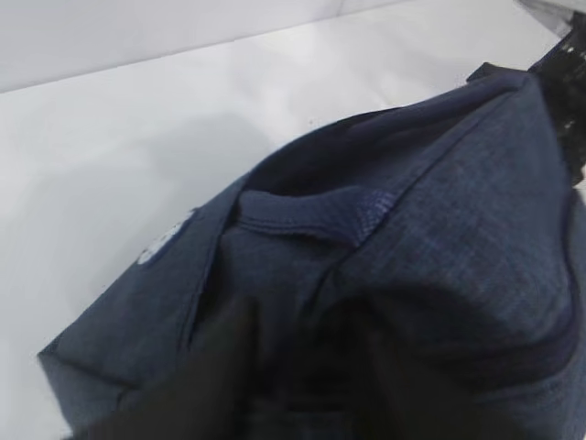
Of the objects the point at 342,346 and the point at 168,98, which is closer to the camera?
the point at 342,346

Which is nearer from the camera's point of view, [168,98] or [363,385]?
[363,385]

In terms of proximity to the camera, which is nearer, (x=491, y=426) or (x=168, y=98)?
(x=491, y=426)

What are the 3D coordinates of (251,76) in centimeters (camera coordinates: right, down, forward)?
(-3.9, -12.0, 42.2)

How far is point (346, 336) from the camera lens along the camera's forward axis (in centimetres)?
9.2

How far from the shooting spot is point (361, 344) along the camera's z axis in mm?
86

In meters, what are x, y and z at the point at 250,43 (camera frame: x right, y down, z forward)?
(-0.042, -0.160, 0.450)

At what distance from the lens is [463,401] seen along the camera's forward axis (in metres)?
0.06

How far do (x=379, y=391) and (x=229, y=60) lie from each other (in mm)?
398

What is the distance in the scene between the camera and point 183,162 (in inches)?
13.29

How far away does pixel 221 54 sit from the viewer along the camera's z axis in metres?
0.43

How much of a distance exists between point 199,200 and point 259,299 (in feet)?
0.74

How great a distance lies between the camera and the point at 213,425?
0.206 feet

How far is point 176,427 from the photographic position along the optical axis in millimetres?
61

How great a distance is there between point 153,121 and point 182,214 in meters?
0.09

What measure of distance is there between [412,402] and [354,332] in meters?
0.02

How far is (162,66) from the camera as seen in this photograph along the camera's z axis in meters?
0.39
